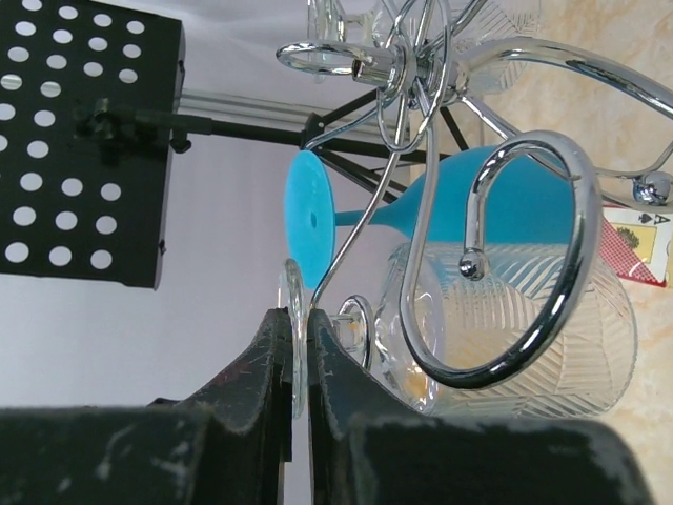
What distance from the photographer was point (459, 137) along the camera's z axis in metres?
0.691

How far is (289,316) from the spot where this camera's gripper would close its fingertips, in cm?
1.7

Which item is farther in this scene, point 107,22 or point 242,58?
point 242,58

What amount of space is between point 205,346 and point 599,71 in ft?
2.366

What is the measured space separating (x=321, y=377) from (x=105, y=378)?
2.528 feet

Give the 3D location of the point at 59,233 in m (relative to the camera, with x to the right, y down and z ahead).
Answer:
(-0.314, -0.022, 0.496)

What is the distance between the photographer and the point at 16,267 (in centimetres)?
46.8

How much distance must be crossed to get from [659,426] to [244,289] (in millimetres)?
624

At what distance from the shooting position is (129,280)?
51.0cm

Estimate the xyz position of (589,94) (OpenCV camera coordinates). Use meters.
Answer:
(0.272, -0.170, 0.502)

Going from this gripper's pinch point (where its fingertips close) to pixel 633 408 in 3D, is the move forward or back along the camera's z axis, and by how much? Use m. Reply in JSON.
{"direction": "forward", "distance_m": 0.273}

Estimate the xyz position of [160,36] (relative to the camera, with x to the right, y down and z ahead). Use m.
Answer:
(-0.250, -0.306, 0.628)

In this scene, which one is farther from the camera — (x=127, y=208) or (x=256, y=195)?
(x=256, y=195)

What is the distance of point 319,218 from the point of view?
0.240 m

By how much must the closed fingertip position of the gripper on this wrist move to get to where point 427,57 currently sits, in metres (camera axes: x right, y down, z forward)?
(0.043, -0.089, 0.012)

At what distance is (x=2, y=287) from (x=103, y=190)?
350 mm

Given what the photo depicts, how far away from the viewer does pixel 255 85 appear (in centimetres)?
83.1

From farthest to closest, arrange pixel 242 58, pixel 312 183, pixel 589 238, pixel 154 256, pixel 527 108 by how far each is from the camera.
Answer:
pixel 242 58
pixel 527 108
pixel 154 256
pixel 312 183
pixel 589 238

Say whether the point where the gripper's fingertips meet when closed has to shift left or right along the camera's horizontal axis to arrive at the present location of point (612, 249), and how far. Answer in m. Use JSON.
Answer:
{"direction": "right", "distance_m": 0.268}

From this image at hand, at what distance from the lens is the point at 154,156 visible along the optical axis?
1.864ft

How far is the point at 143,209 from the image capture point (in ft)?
1.778

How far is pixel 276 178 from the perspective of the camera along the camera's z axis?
0.885 m

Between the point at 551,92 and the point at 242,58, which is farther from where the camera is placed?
the point at 242,58

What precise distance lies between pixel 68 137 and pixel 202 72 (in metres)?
0.322

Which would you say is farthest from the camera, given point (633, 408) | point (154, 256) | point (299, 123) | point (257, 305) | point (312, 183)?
point (299, 123)

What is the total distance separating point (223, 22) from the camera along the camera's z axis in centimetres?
67.5

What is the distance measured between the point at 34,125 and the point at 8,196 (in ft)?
0.312
